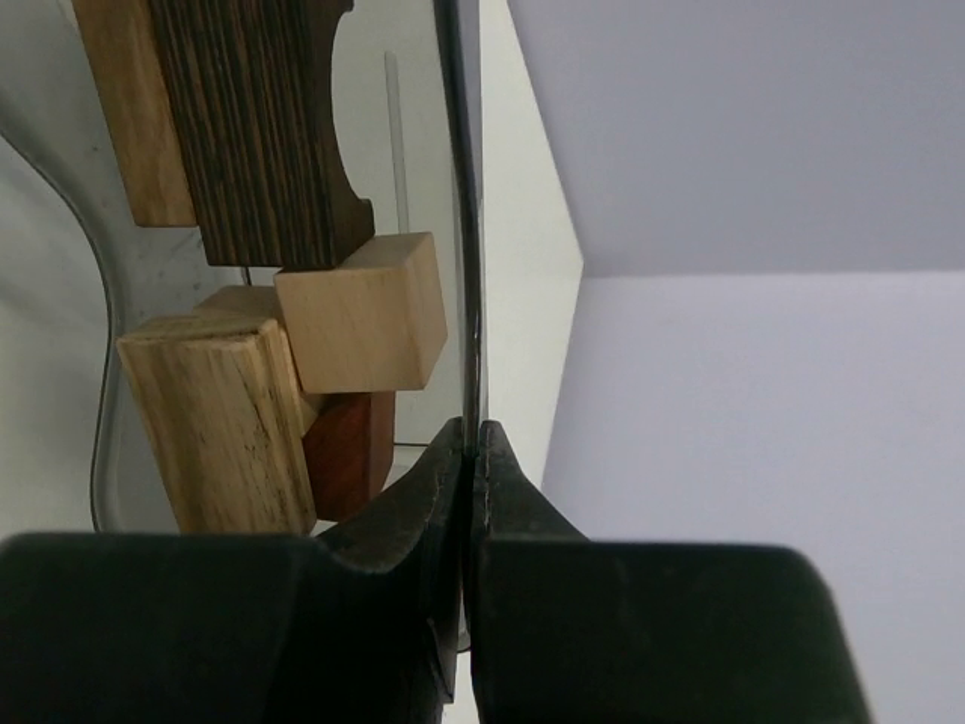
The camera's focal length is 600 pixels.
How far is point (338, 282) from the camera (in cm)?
11.6
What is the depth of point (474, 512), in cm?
8.9
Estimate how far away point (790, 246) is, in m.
0.602
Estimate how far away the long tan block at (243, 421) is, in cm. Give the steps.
Actual size ≈ 2.9 cm
Edge pixels: (153, 447), (297, 407)
Size in pixels = √((297 − 153)² + (447 − 407)²) = 149 px
Distance = focal length × actual size / size in pixels = 600 × 2.9 / 149 = 11.7 cm
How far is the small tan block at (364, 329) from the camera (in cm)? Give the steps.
Actual size ≈ 2.8 cm
Edge pixels: (353, 256), (374, 391)
Size in pixels = √((374 − 353)² + (391 − 256)²) = 137 px
Distance = focal length × actual size / size in pixels = 600 × 2.8 / 137 = 12.3 cm
